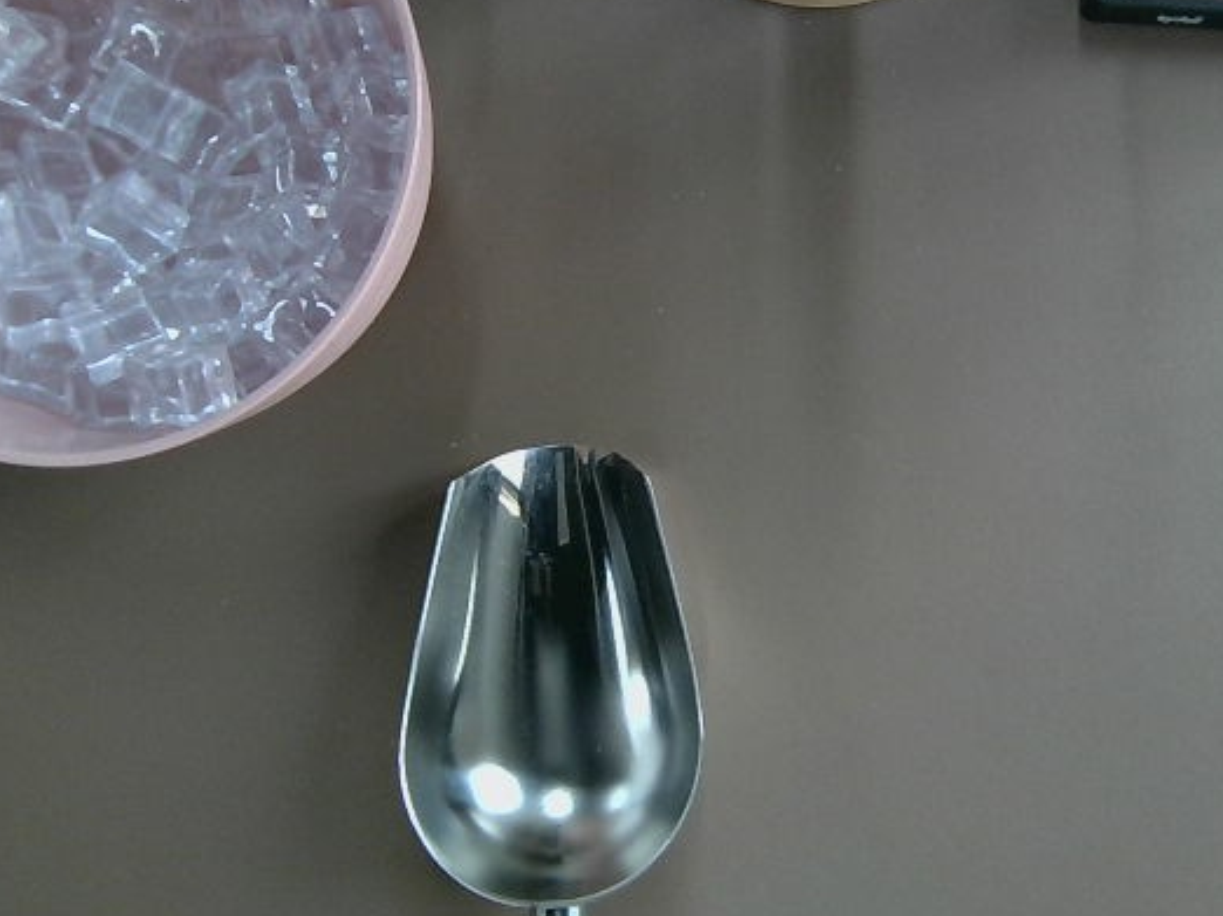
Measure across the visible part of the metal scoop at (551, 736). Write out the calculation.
Actual span ≈ 14.3 cm
Endpoints: (522, 904), (600, 457)
Apparent span = √((600 − 522)² + (904 − 457)²) = 454 px
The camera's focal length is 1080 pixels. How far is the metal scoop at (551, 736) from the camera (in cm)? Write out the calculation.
Depth = focal length × actual span / apparent span = 1080 × 14.3 / 454 = 34.0 cm
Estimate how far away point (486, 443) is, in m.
0.391
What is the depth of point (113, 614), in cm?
38.9
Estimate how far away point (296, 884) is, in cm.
38.1
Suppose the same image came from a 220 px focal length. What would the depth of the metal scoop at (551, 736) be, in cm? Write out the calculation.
Depth = focal length × actual span / apparent span = 220 × 14.3 / 454 = 6.9 cm
